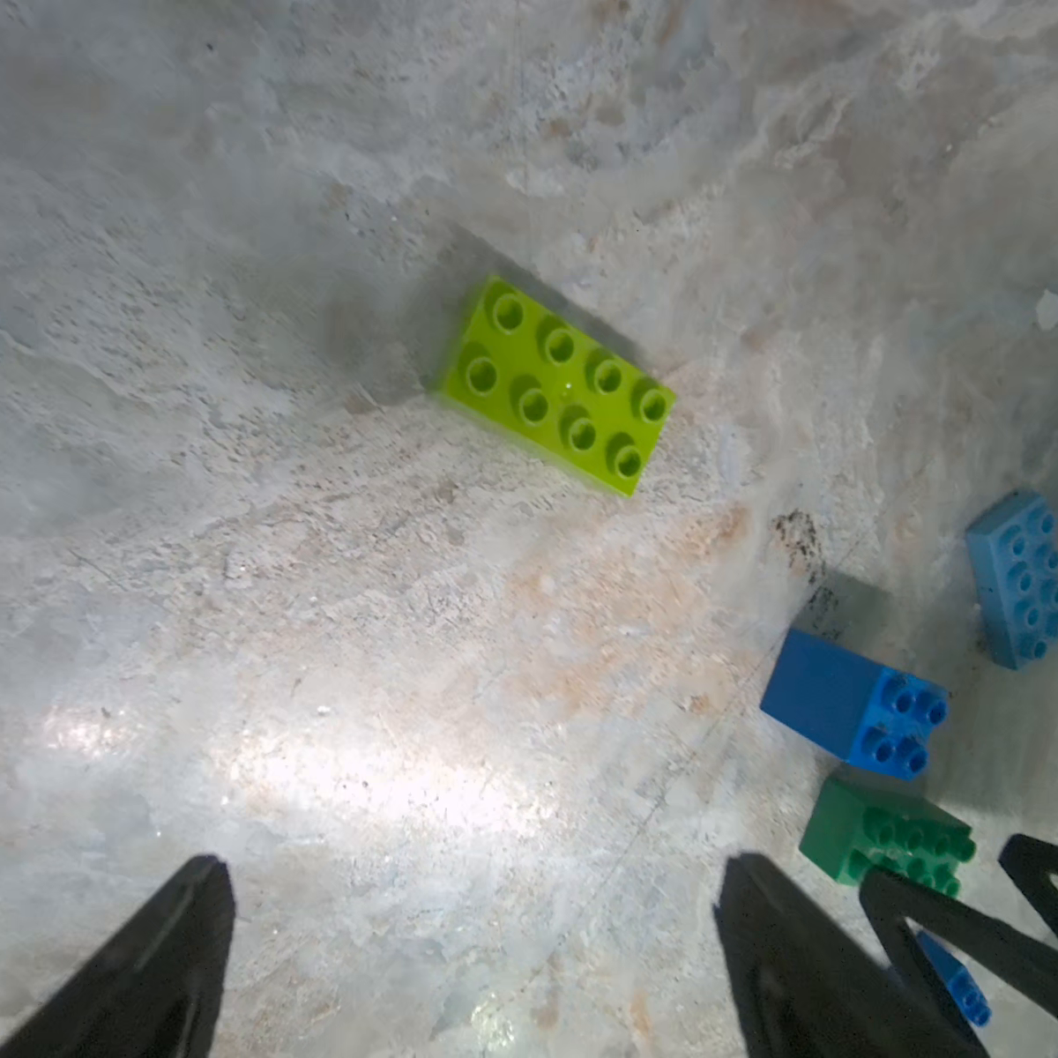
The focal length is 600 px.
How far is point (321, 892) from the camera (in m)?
0.190
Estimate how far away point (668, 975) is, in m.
0.237
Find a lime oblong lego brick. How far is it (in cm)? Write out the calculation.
Location: (535, 376)
Edge pixels: (463, 331), (656, 444)
Span in the image = sqrt((656 - 463)^2 + (444 - 331)^2) = 224 px
Physical span ≈ 6.4 cm
Distance from the camera = focal length * physical span / span in the image = 600 * 6.4 / 224 = 17.1 cm
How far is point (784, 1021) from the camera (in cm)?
8.0
